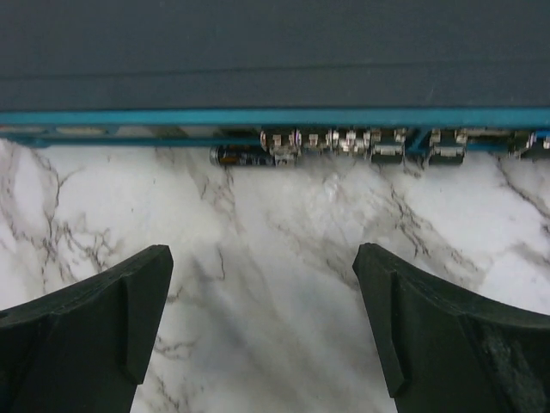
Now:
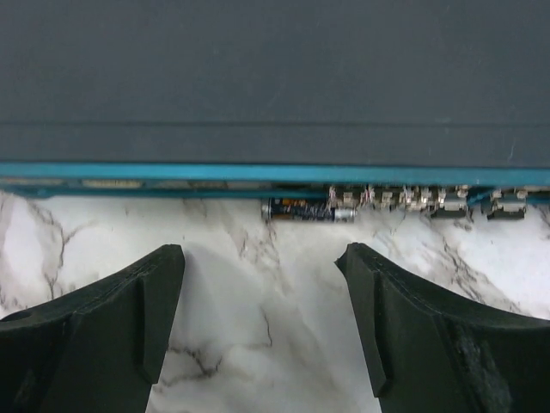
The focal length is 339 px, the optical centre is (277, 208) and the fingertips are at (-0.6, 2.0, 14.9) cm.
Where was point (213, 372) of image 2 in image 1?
[174, 298]
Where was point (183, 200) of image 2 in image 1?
[155, 148]
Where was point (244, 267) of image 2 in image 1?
[205, 208]
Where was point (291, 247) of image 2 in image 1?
[246, 191]
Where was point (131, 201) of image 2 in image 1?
[111, 149]
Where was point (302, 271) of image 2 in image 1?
[255, 213]
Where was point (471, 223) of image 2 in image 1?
[421, 170]
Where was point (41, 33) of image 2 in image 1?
out of view
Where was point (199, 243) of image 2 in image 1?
[168, 186]
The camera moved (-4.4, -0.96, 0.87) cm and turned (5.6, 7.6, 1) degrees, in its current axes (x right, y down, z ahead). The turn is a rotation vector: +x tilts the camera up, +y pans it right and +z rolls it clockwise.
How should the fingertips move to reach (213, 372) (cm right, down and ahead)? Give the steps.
Match in image 1: (174, 298)
Lens distortion: small
With the camera's turn undone = (174, 298) rotated by (-5.6, -7.6, -1) degrees = (120, 343)
Disparity in x = 120 - 213 = -93 px
Pixels from centre = 120 - 277 = -157 px
Depth = (focal length · move right - pixels from centre · move ahead) / disparity = (339 · (-4.4) - (-157) · 0.87) / (-93) = (-1491.6 - (-136.59)) / (-93) = -1355.01 / (-93) = 14.6 cm
Right of the camera = (x - centre x) · depth / focal length = (213 - 277) · 14.6 / 339 = -2.8 cm
Down from the camera = (y - centre y) · depth / focal length = (372 - 208) · 14.6 / 339 = 7.1 cm
Offset = (right, down, depth) - fingertips = (-2.8, 7.1, 14.6) - (-0.6, 2.0, 14.9) = (-2.2, 5.1, -0.3) cm
Would closing now pinch that exact spot? no
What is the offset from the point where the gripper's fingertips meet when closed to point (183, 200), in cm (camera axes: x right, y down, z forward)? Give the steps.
Match in image 1: (155, 148)
Lens distortion: small
With the camera's turn undone = (155, 148) rotated by (-5.6, -7.6, -1) degrees = (102, 182)
Disparity in x = 102 - 183 = -81 px
Pixels from centre = 102 - 277 = -175 px
Depth = (focal length · move right - pixels from centre · move ahead) / disparity = (339 · (-4.4) - (-175) · 0.87) / (-81) = (-1491.6 - (-152.25)) / (-81) = -1339.35 / (-81) = 16.5 cm
Right of the camera = (x - centre x) · depth / focal length = (183 - 277) · 16.5 / 339 = -4.6 cm
Down from the camera = (y - centre y) · depth / focal length = (200 - 208) · 16.5 / 339 = -0.4 cm
Offset = (right, down, depth) - fingertips = (-4.6, -0.4, 16.5) - (-0.6, 2.0, 14.9) = (-4.0, -2.4, 1.6) cm
Would closing now pinch that exact spot? no
